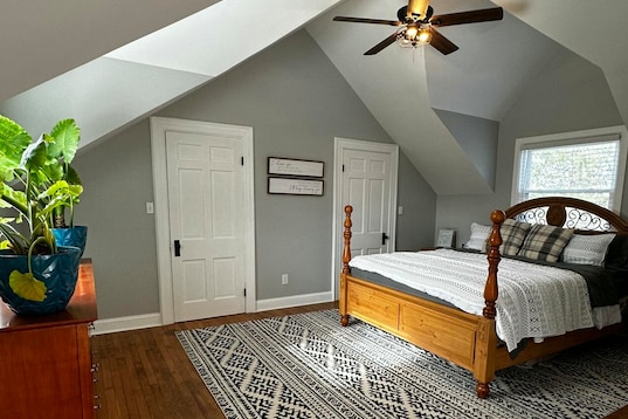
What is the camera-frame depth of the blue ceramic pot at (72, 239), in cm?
201.6
